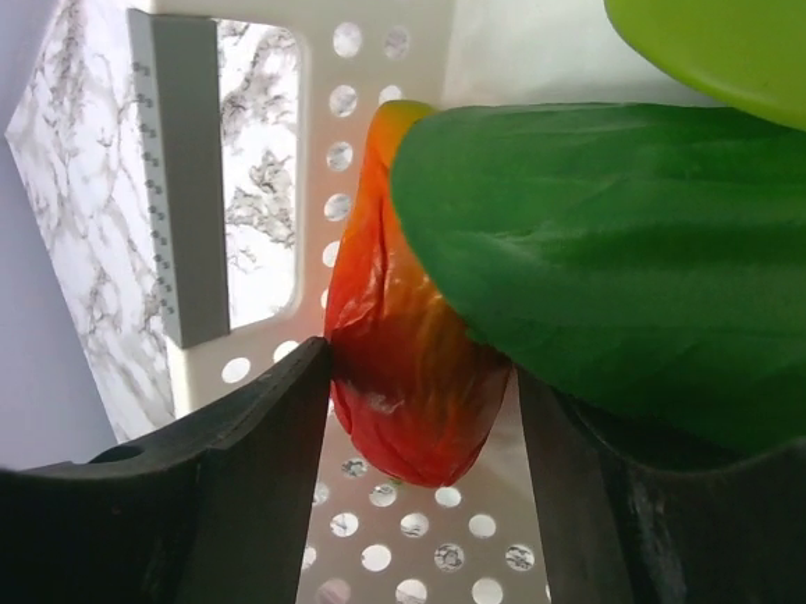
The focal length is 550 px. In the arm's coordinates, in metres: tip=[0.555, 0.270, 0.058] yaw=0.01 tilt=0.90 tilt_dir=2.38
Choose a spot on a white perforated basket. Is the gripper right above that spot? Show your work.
White perforated basket: pixel (499, 20)
Going straight down, the gripper lands at: (426, 349)
Gap right in the image ≈ -0.001 m
Gap up in the image ≈ 0.085 m
Image right, in the arm's axes = (cos(yaw), sin(yaw)) = (cos(0.01), sin(0.01)) = (1.000, 0.010)
Image up, in the arm's axes = (-sin(yaw), cos(yaw)) = (-0.010, 1.000)
Move = gap right × image right + gap up × image up = -0.001 × (1.000, 0.010) + 0.085 × (-0.010, 1.000) = (-0.002, 0.085) m
Target = tip + move = (0.555, 0.270) + (-0.002, 0.085) = (0.553, 0.355) m
Length of the move = √((-0.002)² + 0.085²) = 0.085 m
Lined up (within 0.02 m)? 0.085 ≥ 0.02, so no
